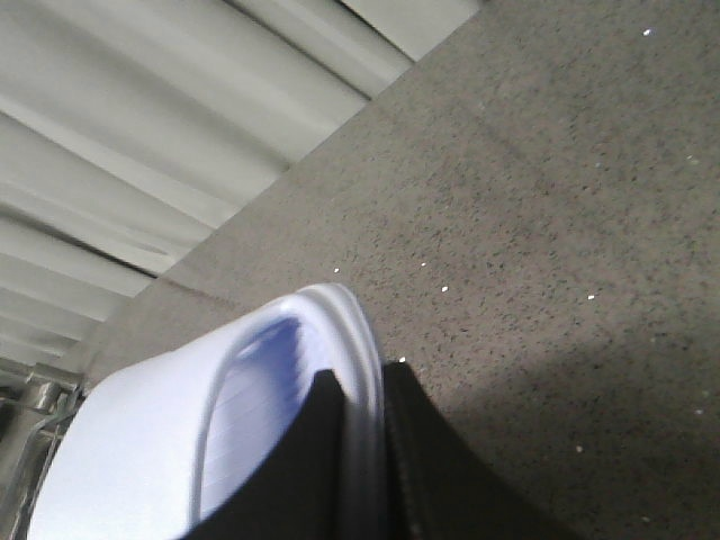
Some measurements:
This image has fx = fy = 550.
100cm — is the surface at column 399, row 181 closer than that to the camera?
Yes
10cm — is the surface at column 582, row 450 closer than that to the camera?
No
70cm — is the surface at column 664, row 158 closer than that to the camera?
Yes
